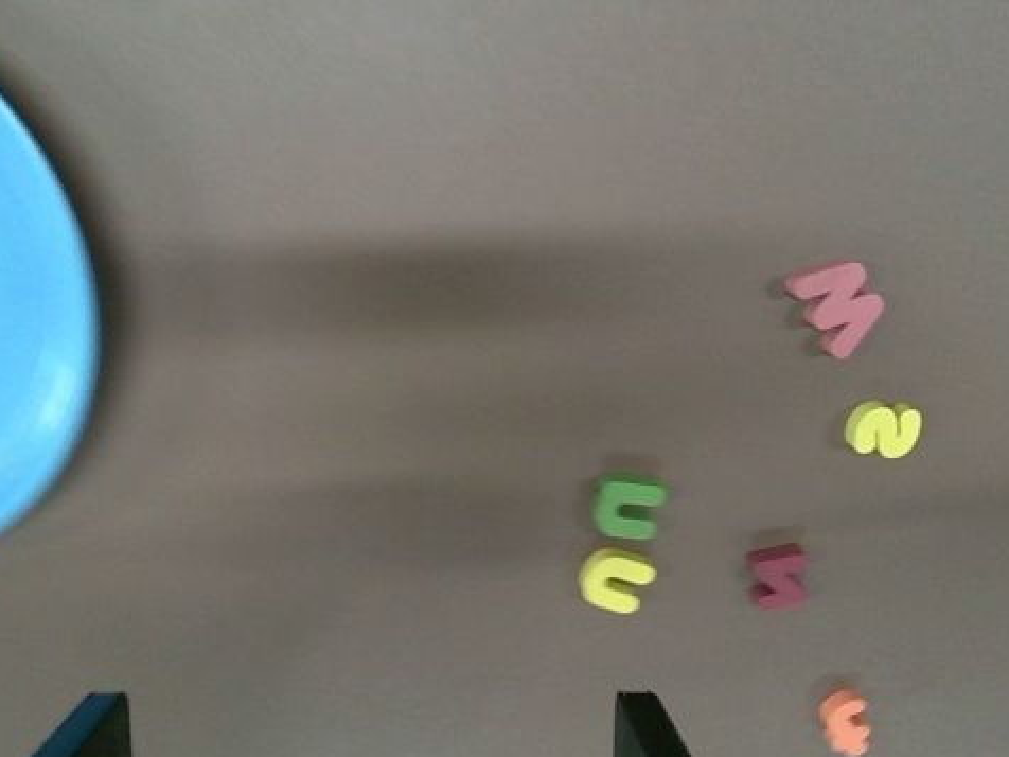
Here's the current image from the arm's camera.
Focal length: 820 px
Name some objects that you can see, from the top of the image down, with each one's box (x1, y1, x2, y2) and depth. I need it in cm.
- yellow letter: [846, 401, 922, 458], 30.5 cm
- yellow letter: [579, 547, 657, 615], 32.1 cm

